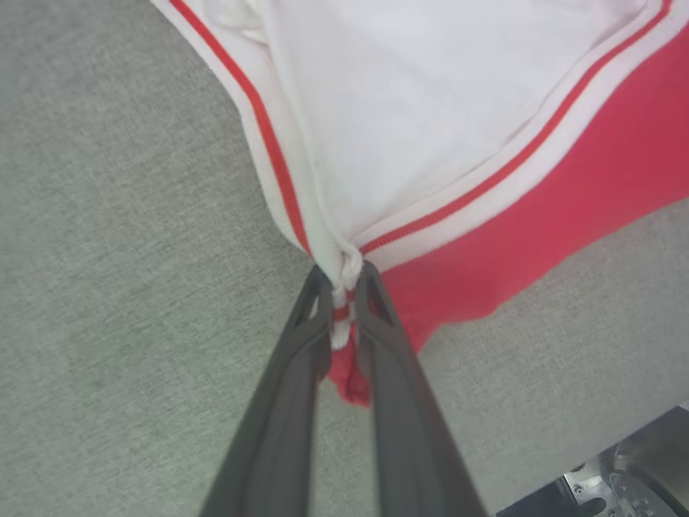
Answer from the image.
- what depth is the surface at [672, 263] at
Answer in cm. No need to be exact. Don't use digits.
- fifteen centimetres
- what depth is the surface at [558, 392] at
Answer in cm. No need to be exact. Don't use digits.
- sixteen centimetres
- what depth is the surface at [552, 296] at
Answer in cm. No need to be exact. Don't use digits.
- fifteen centimetres
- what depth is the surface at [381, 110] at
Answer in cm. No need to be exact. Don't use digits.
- thirteen centimetres
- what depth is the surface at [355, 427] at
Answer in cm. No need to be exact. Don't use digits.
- fifteen centimetres
